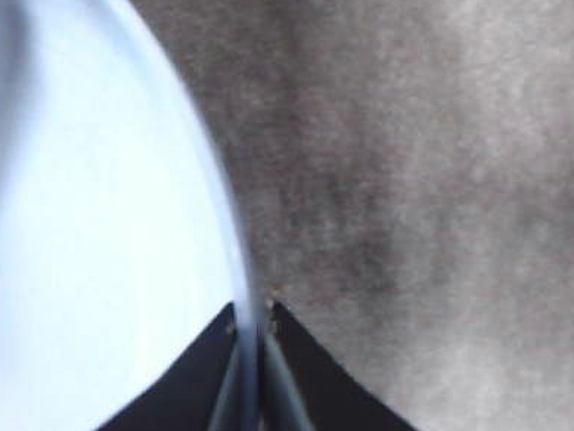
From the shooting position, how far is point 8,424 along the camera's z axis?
17.8 cm

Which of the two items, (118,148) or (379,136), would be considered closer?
(118,148)

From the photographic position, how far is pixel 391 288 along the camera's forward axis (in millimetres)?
177

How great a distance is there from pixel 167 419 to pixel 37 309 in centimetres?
10.1

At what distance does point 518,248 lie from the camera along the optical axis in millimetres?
162

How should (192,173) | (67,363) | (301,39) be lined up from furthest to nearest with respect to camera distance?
1. (301,39)
2. (67,363)
3. (192,173)

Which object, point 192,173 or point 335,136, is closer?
point 192,173

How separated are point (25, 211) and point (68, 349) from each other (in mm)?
38

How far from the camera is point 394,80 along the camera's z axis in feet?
0.584

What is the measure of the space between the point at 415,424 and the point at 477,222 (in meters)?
0.054

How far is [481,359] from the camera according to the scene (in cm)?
16.6

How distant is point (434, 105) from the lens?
0.172m

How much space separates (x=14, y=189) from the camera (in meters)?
0.173

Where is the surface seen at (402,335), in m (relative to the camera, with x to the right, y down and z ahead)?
(0.030, 0.031, 0.176)

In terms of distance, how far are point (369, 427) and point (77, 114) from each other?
0.109 m

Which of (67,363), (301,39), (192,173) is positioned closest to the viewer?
(192,173)

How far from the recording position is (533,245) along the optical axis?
6.30 inches

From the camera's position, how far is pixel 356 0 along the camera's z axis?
0.184 metres

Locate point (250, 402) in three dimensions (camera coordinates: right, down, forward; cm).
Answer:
(-0.6, 3.2, 11.5)

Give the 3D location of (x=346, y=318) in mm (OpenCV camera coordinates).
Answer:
(16, 28, 184)

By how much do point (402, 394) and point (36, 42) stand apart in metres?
0.129

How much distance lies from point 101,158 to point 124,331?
42 mm

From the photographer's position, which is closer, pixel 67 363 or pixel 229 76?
pixel 67 363
